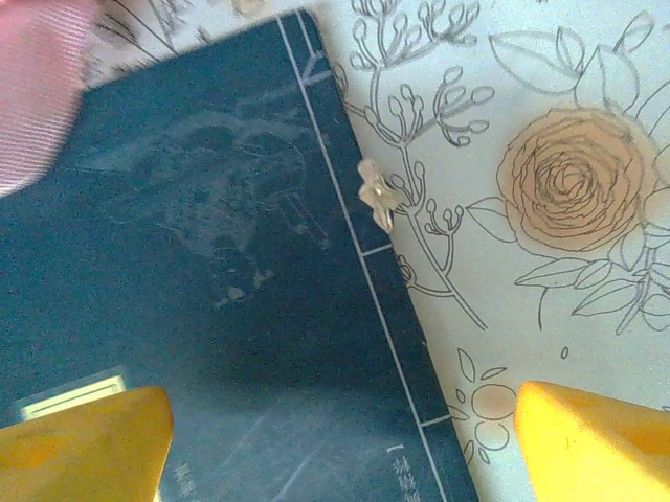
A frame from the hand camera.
Prompt: how far left-right is the dark blue book seen at [209, 261] relative to the hand
Response: My estimate is 3.7 cm to the left.

Prompt: What is the depth gap between the gripper fingertips and the dark blue book seen at [209, 261], along the approach direction only?
Response: 3.5 cm or so.

